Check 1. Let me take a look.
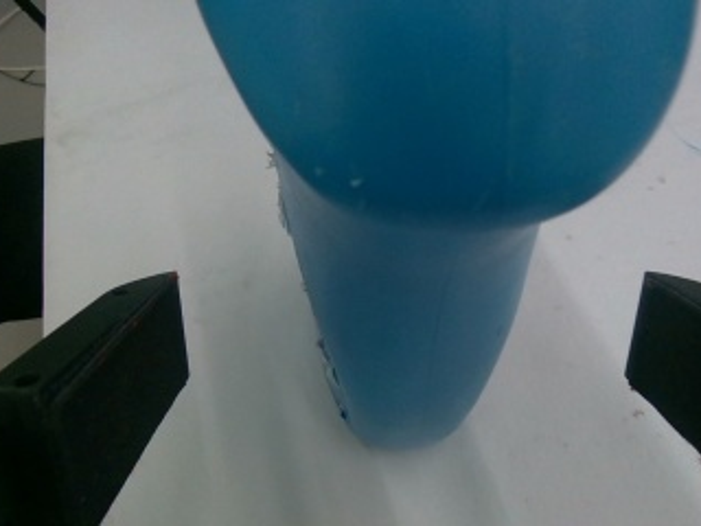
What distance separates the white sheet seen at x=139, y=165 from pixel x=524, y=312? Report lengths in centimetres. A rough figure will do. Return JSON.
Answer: {"value_cm": 19}
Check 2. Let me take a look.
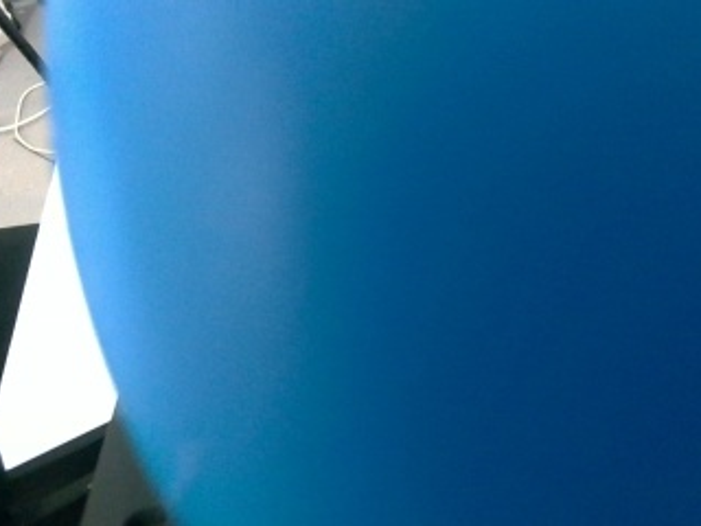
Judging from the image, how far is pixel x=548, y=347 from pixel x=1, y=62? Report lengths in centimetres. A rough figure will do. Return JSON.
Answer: {"value_cm": 224}
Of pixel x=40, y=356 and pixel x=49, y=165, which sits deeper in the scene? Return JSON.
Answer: {"value": "pixel x=49, y=165"}
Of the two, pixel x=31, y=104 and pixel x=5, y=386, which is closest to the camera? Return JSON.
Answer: {"value": "pixel x=5, y=386"}
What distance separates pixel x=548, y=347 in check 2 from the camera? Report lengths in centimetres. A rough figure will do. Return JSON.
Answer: {"value_cm": 4}
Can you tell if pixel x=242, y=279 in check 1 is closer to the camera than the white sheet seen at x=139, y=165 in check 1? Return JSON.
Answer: {"value": true}
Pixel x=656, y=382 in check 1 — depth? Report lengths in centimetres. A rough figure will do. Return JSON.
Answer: {"value_cm": 9}
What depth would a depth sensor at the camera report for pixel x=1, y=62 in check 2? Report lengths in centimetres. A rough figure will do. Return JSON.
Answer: {"value_cm": 173}
